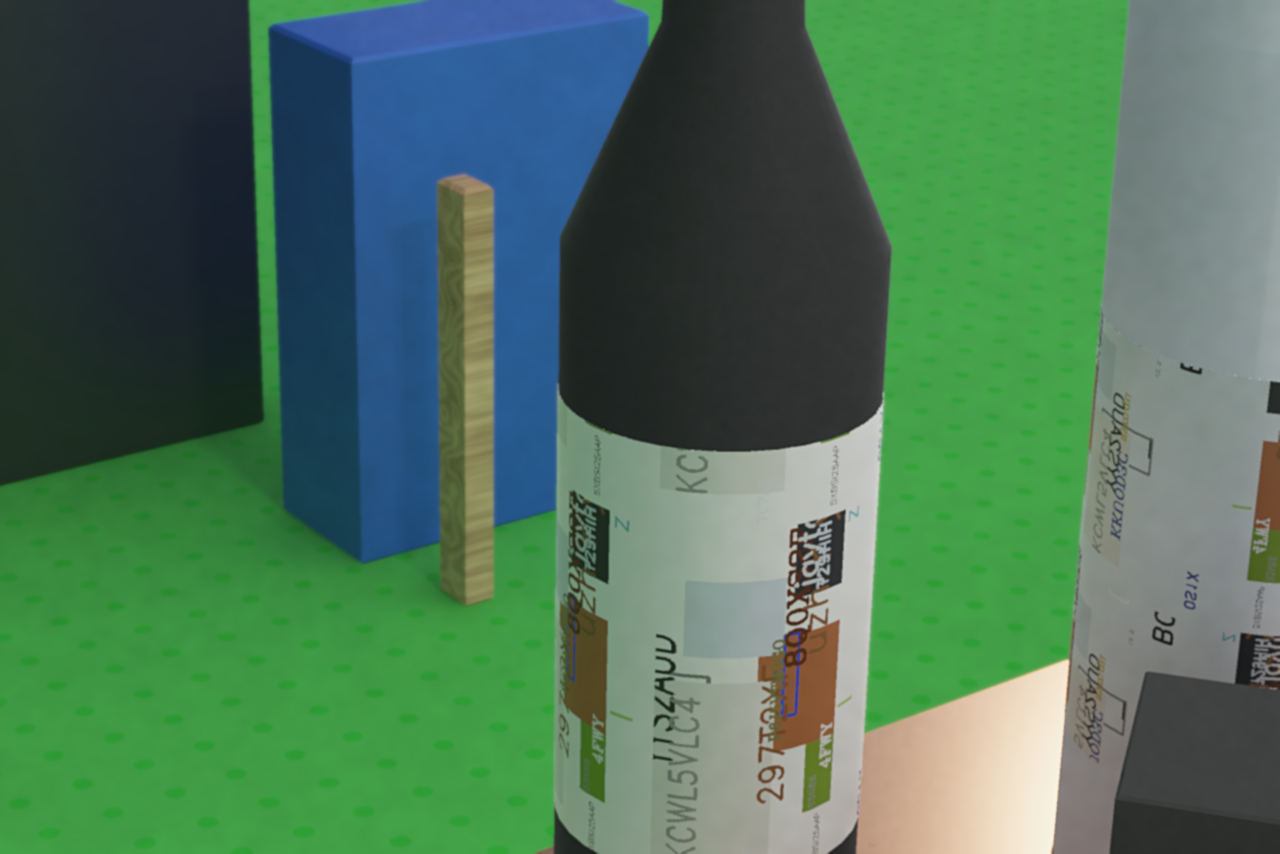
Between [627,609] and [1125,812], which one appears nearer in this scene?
[1125,812]

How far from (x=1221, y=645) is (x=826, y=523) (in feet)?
0.371

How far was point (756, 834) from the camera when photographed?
646 millimetres

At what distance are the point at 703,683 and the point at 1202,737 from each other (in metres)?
0.112

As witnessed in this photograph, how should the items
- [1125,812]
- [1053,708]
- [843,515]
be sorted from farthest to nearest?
[1053,708]
[843,515]
[1125,812]

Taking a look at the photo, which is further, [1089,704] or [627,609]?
[1089,704]

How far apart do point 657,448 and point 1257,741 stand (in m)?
0.147

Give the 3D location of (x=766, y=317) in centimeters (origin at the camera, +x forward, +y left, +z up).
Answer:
(59.5, -2.7, 2.4)

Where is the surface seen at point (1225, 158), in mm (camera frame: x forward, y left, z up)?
(626, -133, 61)

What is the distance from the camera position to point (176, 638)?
2442mm

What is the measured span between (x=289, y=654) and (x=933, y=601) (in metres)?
0.594

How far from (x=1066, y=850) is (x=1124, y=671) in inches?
2.53

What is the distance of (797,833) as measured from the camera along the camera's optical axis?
0.651 metres

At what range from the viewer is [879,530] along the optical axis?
2.683m

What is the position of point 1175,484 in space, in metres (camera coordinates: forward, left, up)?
(0.660, -0.129, -0.014)

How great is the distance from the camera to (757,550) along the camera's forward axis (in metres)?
0.617

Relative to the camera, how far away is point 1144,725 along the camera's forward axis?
24.04 inches

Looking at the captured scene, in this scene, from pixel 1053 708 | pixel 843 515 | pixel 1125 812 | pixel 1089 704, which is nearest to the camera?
pixel 1125 812

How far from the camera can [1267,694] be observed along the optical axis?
2.051 feet

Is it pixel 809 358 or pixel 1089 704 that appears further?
pixel 1089 704

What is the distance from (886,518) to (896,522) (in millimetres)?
13

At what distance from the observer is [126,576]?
8.382 ft

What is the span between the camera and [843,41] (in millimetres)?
4401
